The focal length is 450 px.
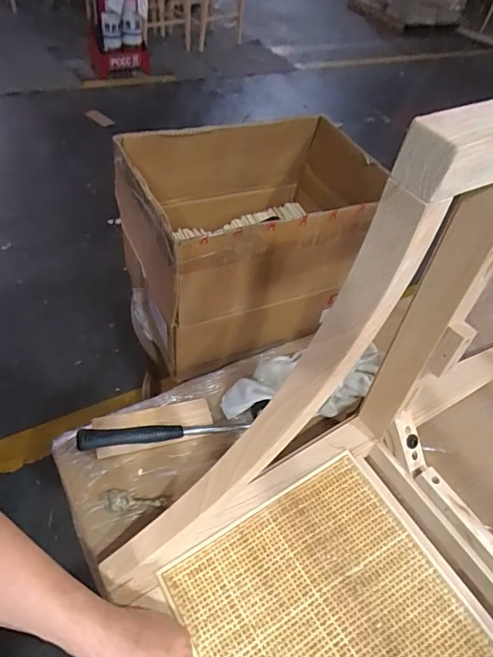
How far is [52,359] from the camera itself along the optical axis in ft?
5.42

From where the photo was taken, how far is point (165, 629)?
1.353ft

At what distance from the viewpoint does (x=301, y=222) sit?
619 millimetres

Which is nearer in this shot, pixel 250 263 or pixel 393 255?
pixel 393 255

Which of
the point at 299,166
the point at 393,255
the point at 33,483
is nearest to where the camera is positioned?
the point at 393,255

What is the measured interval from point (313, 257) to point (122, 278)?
1.38 meters

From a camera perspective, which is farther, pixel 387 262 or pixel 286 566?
pixel 286 566

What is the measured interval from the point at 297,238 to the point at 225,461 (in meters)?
0.33

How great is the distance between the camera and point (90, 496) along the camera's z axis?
0.56 metres

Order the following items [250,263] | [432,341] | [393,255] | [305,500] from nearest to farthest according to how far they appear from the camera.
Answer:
1. [393,255]
2. [432,341]
3. [305,500]
4. [250,263]

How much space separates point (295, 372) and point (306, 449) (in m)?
0.19

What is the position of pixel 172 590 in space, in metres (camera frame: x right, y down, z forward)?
(-0.083, 0.292, 0.485)

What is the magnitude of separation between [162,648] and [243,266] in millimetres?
457

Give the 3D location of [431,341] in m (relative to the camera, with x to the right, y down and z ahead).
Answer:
(0.189, 0.014, 0.466)

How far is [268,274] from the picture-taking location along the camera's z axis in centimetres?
66.9

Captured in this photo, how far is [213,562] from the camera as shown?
1.647 feet

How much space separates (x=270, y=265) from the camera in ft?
2.16

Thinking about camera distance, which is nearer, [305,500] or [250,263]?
[305,500]

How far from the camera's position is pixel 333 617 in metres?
0.47

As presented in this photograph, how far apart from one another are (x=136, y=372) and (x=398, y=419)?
125.3 centimetres

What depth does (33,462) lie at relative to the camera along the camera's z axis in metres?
1.34

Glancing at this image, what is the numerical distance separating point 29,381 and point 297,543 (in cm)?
138.7

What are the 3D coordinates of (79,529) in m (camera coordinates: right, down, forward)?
(-0.211, 0.253, 0.546)
